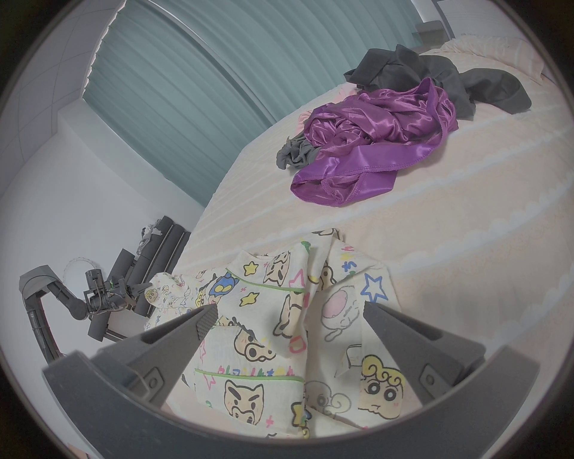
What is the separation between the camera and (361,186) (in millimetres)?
165

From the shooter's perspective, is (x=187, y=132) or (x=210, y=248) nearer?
(x=210, y=248)

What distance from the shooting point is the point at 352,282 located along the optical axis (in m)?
0.12

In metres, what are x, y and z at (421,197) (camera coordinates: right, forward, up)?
(0.139, 0.126, 0.033)

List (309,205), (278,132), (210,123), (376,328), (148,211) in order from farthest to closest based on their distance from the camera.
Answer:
(148,211) → (210,123) → (278,132) → (309,205) → (376,328)

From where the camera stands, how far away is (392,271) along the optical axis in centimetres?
11.1

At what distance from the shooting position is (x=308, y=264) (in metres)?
0.13

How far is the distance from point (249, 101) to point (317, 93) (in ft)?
1.99

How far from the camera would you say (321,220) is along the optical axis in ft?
0.64

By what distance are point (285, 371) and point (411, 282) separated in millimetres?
118

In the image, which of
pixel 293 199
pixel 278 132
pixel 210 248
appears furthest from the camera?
pixel 278 132

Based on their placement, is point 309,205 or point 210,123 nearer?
point 309,205

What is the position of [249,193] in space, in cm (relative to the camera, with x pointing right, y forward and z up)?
(-10.0, 40.6, 9.7)

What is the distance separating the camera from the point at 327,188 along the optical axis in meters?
0.19

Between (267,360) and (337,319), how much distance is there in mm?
69

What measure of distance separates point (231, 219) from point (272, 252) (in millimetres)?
217

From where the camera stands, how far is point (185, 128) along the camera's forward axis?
1309 mm

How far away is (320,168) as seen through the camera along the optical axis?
216 mm

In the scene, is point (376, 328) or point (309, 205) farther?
point (309, 205)

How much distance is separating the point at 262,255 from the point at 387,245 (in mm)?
163

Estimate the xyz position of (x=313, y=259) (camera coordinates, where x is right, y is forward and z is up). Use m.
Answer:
(0.024, 0.134, -0.027)

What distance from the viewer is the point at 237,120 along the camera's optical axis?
127.8 cm

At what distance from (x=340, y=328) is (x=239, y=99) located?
1.68 metres
